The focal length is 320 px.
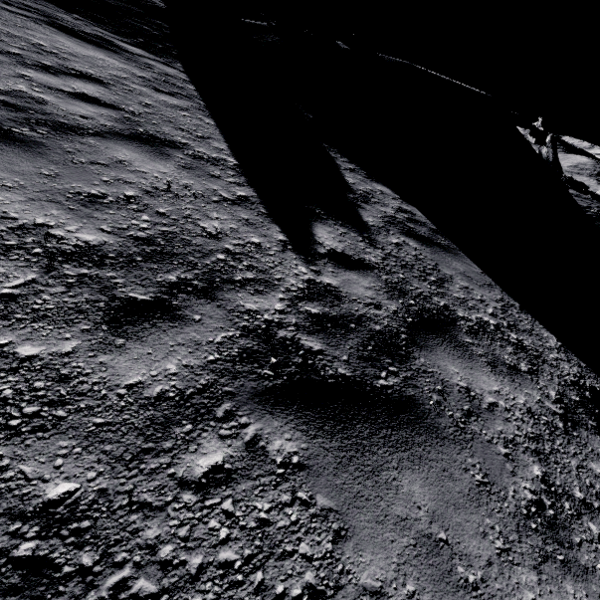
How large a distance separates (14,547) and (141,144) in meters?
4.13

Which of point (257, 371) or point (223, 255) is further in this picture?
point (223, 255)

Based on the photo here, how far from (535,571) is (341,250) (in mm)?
3117

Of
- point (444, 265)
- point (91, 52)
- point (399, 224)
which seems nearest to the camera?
point (444, 265)

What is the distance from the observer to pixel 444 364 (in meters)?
2.90

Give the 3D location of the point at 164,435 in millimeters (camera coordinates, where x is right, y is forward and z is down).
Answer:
(-656, 1544, 660)

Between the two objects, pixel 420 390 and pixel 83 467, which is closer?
pixel 83 467

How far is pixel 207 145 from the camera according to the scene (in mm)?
4838

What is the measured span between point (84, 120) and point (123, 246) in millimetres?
2541

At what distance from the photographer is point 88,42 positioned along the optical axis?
686 cm

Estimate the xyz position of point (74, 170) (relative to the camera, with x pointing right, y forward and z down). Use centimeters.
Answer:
(-209, 302, -119)

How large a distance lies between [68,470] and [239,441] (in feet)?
2.38

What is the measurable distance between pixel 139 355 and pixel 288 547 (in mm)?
1234

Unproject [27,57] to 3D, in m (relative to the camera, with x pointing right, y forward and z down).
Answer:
(-3.96, 4.79, -3.52)

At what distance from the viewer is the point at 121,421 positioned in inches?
59.9

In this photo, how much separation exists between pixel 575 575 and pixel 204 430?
230 cm

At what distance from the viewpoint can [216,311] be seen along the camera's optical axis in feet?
7.57

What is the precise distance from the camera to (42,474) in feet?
4.16

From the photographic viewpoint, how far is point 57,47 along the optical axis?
570 centimetres

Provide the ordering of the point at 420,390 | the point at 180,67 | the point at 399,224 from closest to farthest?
1. the point at 420,390
2. the point at 399,224
3. the point at 180,67

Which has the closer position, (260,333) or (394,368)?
(260,333)

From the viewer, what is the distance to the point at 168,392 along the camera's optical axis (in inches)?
67.5

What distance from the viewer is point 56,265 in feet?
6.86
